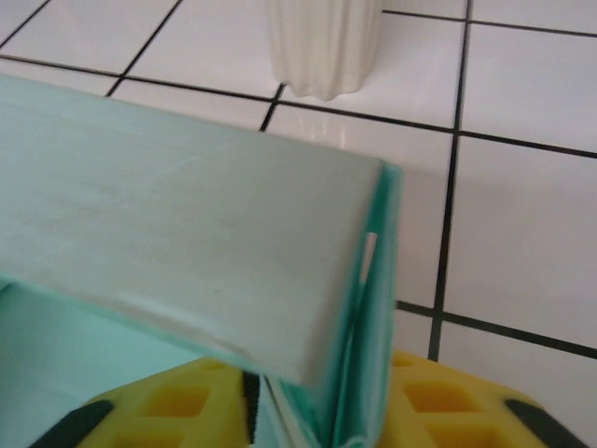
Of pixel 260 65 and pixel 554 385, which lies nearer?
pixel 554 385

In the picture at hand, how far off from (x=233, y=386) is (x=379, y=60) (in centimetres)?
21.1

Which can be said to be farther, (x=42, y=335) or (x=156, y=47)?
(x=156, y=47)

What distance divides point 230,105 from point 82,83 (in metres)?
0.098

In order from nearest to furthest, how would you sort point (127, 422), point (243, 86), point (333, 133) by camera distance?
point (127, 422) → point (333, 133) → point (243, 86)

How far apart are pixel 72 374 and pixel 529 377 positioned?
0.171 m

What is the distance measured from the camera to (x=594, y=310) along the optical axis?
143mm

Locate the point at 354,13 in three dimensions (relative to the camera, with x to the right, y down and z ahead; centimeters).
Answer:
(2.6, -9.7, 16.6)

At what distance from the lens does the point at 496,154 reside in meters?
0.183

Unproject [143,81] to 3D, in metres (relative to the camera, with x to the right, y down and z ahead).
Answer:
(-0.095, -0.089, 0.223)

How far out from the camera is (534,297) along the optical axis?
14.7cm

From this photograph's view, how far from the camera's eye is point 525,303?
0.146 meters

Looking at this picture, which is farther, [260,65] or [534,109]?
[260,65]

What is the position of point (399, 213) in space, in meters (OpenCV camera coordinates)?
(0.046, -0.007, 0.168)

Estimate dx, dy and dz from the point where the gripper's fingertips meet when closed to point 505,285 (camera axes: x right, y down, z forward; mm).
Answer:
(83, -11, 57)

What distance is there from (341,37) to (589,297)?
6.08 inches

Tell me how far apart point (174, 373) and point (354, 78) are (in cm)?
17.6

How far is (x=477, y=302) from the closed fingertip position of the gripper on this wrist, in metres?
0.088

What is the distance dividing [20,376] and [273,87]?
183 millimetres

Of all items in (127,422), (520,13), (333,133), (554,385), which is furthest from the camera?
(520,13)

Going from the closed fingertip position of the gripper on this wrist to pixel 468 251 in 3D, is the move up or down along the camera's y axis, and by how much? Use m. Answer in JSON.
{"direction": "up", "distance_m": 0.024}

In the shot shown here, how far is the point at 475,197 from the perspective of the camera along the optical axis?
0.171m

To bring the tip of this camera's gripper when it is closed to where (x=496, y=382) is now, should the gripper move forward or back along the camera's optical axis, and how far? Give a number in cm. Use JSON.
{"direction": "forward", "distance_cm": 4.0}

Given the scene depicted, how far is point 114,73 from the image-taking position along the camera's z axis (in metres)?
0.229

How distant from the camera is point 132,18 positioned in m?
0.257

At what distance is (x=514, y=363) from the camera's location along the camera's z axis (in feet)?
0.443

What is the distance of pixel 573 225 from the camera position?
16.2 centimetres
